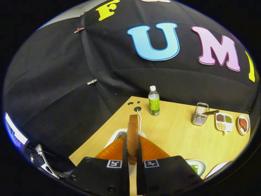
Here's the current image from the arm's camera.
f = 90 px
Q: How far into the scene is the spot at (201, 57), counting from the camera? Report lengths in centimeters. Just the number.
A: 35.7
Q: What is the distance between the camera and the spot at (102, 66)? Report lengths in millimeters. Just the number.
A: 846
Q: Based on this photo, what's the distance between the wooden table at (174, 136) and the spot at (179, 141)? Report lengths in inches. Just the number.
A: 1.8
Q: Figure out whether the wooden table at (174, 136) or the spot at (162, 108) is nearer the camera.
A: wooden table at (174, 136)
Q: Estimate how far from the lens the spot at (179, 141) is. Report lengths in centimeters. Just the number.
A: 35.0
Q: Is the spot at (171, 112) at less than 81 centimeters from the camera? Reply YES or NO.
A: YES
